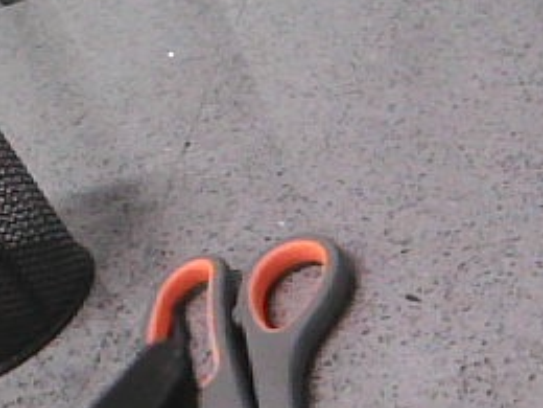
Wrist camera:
Question: Work out how much farther the spot at (314,42) lies from the camera than the spot at (1,329) does. In centimetres, please. Answer in JSON.
Answer: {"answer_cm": 11.8}

Question: Straight-line distance, the spot at (381,256) to the spot at (475,139) (centimetres)? Answer in JSON.
Answer: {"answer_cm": 6.9}

Question: which one closer to camera, the spot at (243,195) or the spot at (381,256)? Answer in JSON.
Answer: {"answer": "spot at (381,256)"}

Question: Camera-to-spot at (475,139) range (centimetres)? Answer in JSON.
Answer: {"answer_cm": 40.3}

Question: What distance is the spot at (209,291) from the camera at (centimetres)? Answer in JSON.
Answer: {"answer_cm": 37.8}

